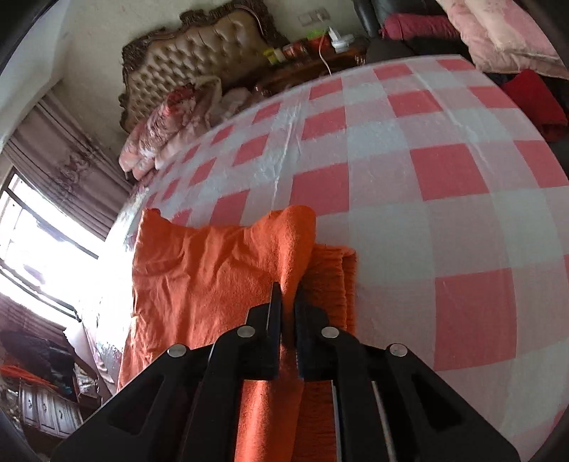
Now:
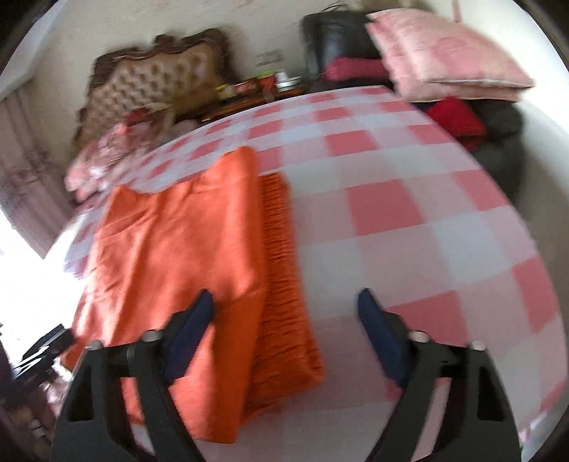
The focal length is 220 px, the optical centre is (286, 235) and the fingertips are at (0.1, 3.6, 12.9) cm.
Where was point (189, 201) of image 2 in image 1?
[225, 272]
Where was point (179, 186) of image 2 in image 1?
[214, 238]
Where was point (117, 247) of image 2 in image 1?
[155, 297]
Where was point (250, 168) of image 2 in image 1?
[302, 248]
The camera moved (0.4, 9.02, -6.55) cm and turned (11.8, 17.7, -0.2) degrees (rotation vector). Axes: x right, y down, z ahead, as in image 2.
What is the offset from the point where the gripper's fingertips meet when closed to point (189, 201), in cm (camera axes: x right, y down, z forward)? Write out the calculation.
Match in image 1: (225, 272)
Lens distortion: small
Without the rotation = (225, 272) rotated by (-11.8, -17.7, 0.2) degrees = (134, 331)
Parallax in y = 331 - 201 = 130 px
Pixels from centre = 331 - 235 = 96 px
Depth = (focal length × move down - pixels from centre × move ahead) / parallax = (220 × 9.02 - 96 × (-6.55)) / 130 = (1984.4 - (-628.8)) / 130 = 2613.2 / 130 = 20.1 cm
Right of the camera ≈ -9.6 cm
Down from the camera ≈ -3.4 cm
Offset = (right, down, depth) - fingertips = (-9.6, -3.4, 20.1) - (0.1, 3.6, 12.9) = (-9.7, -7.0, 7.2) cm
Is that point where the fingertips would close? no
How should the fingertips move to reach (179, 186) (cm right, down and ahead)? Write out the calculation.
Match in image 1: (214, 238)
Lens distortion: large, but it mostly cancels out here
Without the rotation = (214, 238) rotated by (-11.8, -17.7, 0.2) degrees = (123, 289)
Parallax in y = 289 - 186 = 103 px
Pixels from centre = 289 - 235 = 54 px
Depth = (focal length × move down - pixels from centre × move ahead) / parallax = (220 × 9.02 - 54 × (-6.55)) / 103 = (1984.4 - (-353.7)) / 103 = 2338.1 / 103 = 22.7 cm
Right of the camera ≈ -12.3 cm
Down from the camera ≈ -5.6 cm
Offset = (right, down, depth) - fingertips = (-12.3, -5.6, 22.7) - (0.1, 3.6, 12.9) = (-12.4, -9.2, 9.8) cm
Is that point where the fingertips would close? no
